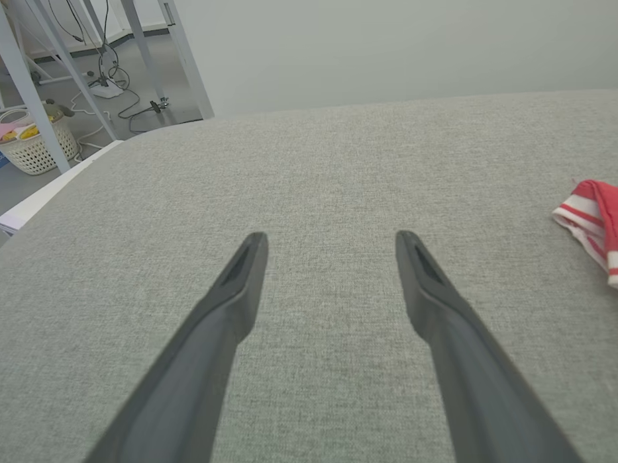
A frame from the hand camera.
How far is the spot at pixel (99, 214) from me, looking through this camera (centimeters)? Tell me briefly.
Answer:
Along the camera's viewing axis, the spot at pixel (99, 214) is 27.9 centimeters out.
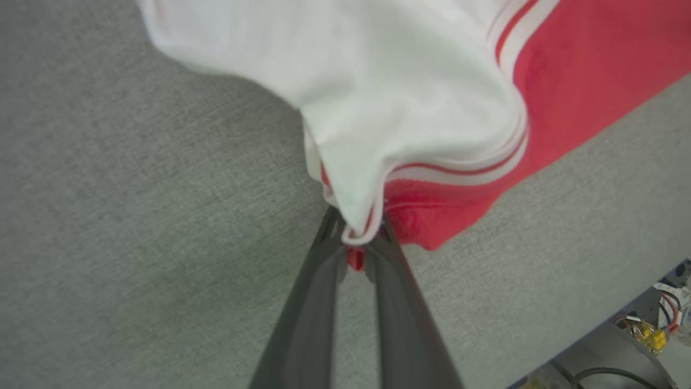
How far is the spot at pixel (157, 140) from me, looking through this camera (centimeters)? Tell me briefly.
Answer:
Along the camera's viewing axis, the spot at pixel (157, 140) is 9.4 centimeters out.
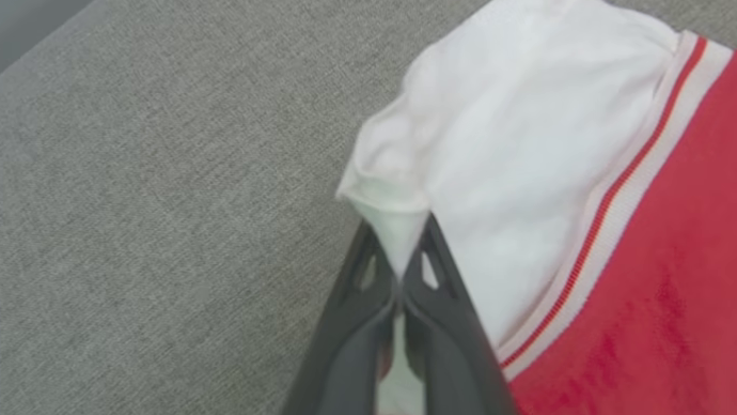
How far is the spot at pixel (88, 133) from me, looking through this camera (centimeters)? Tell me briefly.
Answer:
Along the camera's viewing axis, the spot at pixel (88, 133) is 19.7 centimeters out.
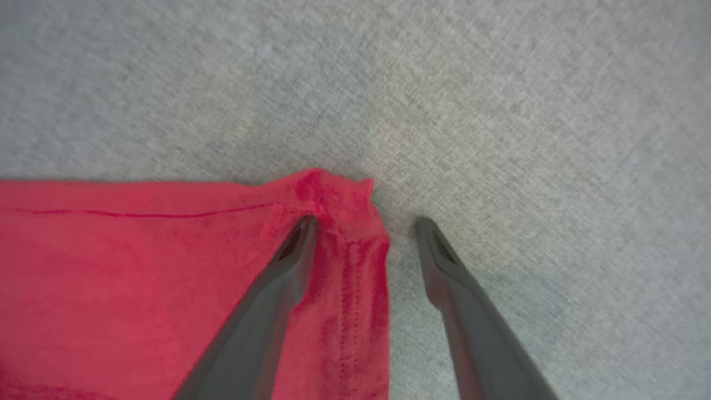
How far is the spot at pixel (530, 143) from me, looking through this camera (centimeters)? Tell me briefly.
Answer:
Along the camera's viewing axis, the spot at pixel (530, 143) is 8.6 centimeters out.
